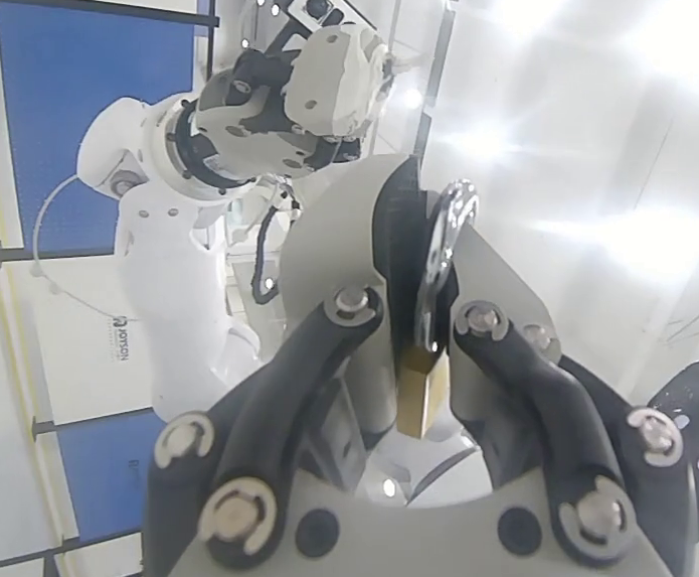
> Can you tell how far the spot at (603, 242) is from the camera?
The camera is 5335 mm from the spot at (603, 242).
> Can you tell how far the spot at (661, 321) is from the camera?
The camera is 4896 mm from the spot at (661, 321).
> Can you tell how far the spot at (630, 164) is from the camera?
The camera is 4896 mm from the spot at (630, 164).
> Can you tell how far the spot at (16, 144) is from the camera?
The camera is 2762 mm from the spot at (16, 144).
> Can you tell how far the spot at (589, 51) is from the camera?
The camera is 5107 mm from the spot at (589, 51).
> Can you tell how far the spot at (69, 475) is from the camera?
The camera is 4410 mm from the spot at (69, 475).
